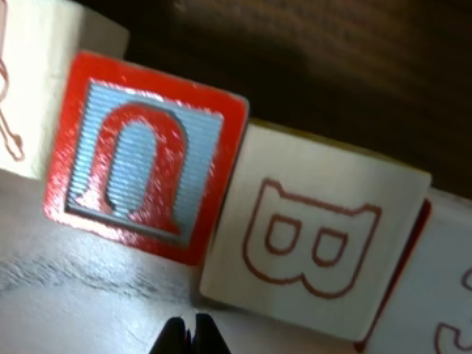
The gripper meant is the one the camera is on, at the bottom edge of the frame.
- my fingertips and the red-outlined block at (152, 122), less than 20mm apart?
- No
